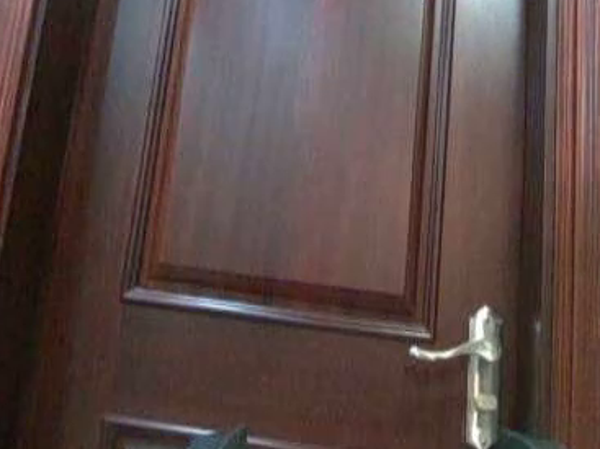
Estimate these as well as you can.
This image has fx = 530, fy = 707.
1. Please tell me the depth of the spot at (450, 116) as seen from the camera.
29.3 inches or so.
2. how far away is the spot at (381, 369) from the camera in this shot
Approximately 26.5 inches.
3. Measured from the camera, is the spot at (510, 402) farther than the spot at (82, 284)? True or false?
False
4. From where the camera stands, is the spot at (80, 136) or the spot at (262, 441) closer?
Should be the spot at (262, 441).
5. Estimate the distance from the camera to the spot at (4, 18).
28.7 inches or so.
